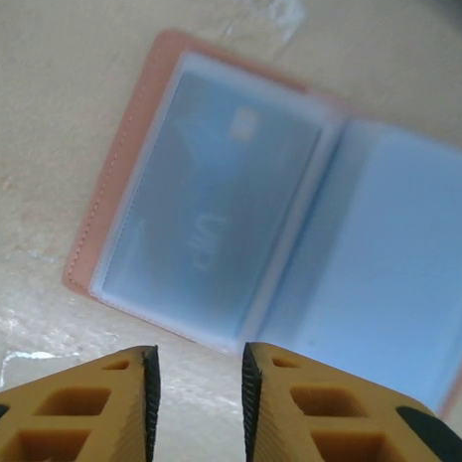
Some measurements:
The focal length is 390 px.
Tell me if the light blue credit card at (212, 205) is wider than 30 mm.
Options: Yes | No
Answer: Yes
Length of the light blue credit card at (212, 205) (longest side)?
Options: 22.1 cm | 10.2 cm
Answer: 10.2 cm
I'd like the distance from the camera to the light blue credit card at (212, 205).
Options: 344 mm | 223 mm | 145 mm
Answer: 145 mm
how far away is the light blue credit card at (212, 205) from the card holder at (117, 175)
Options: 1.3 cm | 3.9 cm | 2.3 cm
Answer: 3.9 cm
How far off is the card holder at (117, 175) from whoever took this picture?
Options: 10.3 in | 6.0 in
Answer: 6.0 in
